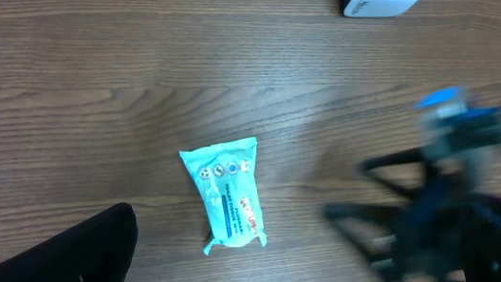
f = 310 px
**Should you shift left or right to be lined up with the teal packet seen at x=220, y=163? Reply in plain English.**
Confirmed: left.

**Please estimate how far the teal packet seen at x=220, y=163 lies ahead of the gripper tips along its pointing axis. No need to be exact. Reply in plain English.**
Roughly 0.22 meters.

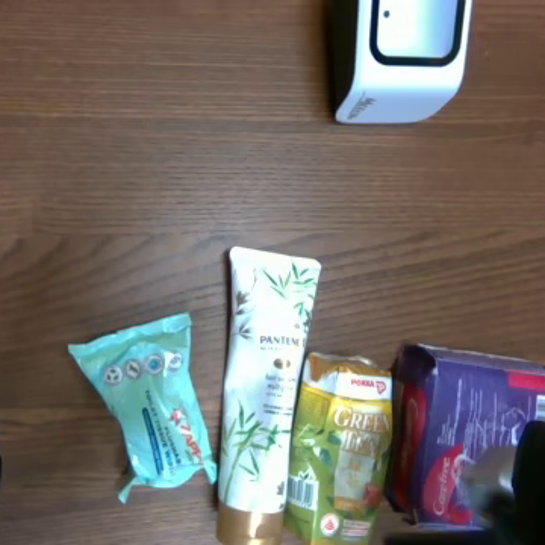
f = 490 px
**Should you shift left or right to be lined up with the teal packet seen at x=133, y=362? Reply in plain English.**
Confirmed: left.

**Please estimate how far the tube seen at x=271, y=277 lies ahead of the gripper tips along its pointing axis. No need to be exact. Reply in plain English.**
Roughly 0.26 meters.

